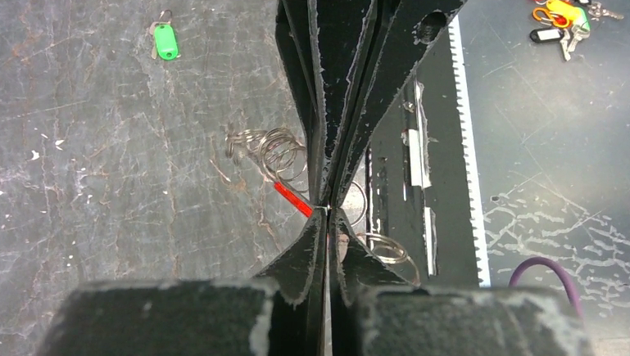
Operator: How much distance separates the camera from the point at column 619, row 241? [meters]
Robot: 0.383 meters
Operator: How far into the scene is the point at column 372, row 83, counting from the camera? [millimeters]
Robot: 106 millimeters
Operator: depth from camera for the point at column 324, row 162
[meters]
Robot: 0.127 meters
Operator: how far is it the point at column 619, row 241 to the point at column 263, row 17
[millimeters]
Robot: 502 millimeters
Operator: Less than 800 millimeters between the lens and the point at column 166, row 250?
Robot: Yep
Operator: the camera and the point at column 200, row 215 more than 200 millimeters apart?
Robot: Yep
